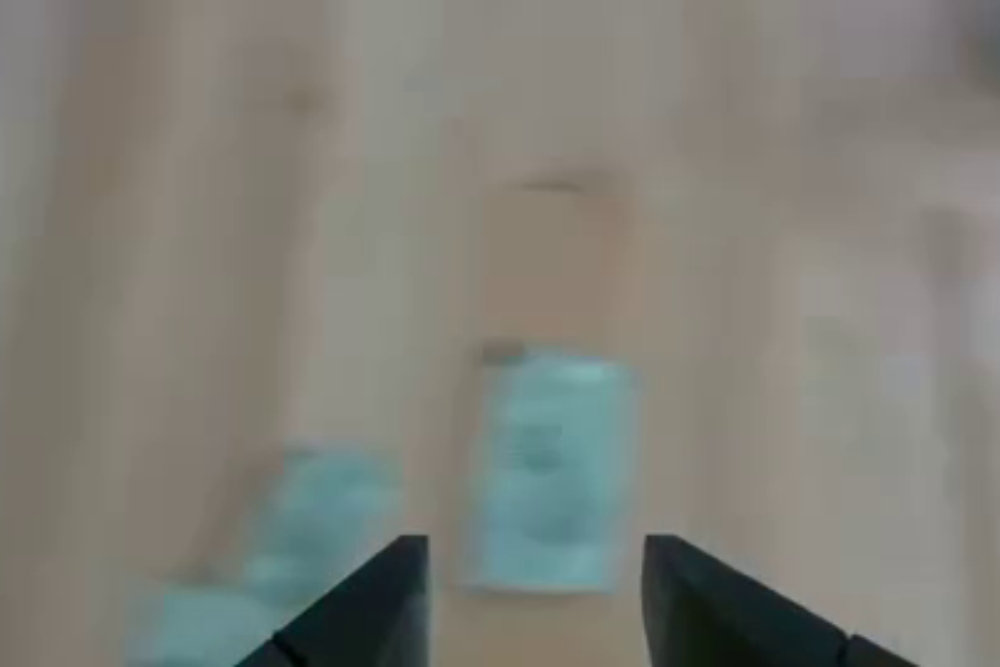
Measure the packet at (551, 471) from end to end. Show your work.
True span ≈ 6.0 cm
Edge pixels: (537, 589), (566, 355)
Apparent span = √((566 − 537)² + (589 − 355)²) = 236 px
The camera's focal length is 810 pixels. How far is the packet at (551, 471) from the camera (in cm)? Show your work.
Distance from the camera = focal length × true span / apparent span = 810 × 6.0 / 236 = 20.6 cm
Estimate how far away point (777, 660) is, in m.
0.071
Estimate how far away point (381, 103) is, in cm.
22.2
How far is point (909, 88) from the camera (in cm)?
24.9
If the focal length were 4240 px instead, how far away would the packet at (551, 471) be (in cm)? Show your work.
Distance from the camera = focal length × true span / apparent span = 4240 × 6.0 / 236 = 107.8 cm
